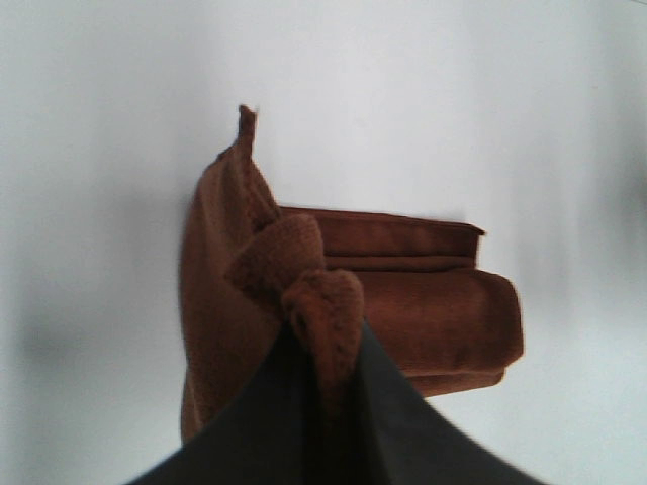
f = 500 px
depth from camera for the point at (x=538, y=181)
1) 38.2 cm
2) 162.0 cm
3) 78.6 cm
1) 38.2 cm
From the camera's point of view, is the point at (x=29, y=259) or the point at (x=540, y=354) farther away?
1) the point at (x=540, y=354)
2) the point at (x=29, y=259)
1) the point at (x=540, y=354)
how far apart the point at (x=608, y=212) and the point at (x=538, y=181)
1) 4.3 cm
2) 2.3 cm
3) 14.9 cm
4) 8.1 cm
4) 8.1 cm
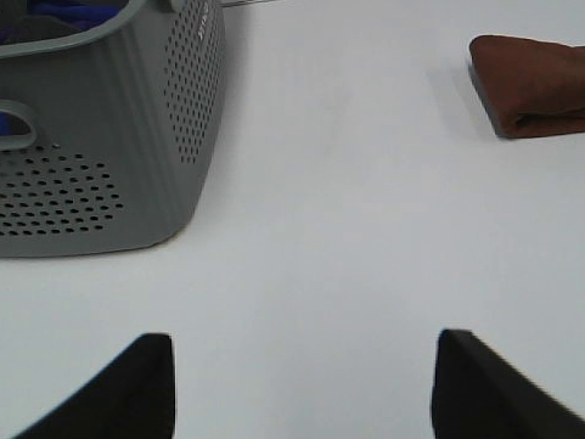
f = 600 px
depth from camera for the point at (x=57, y=148)
1) 37.5 cm
2) 67.4 cm
1) 37.5 cm
From the camera's point of view, is the point at (x=142, y=93) or the point at (x=112, y=308) farther away?
1) the point at (x=142, y=93)
2) the point at (x=112, y=308)
2) the point at (x=112, y=308)
how far apart the point at (x=219, y=386) and the point at (x=142, y=93)
1) 19.1 cm
2) 9.9 cm
1) 19.1 cm
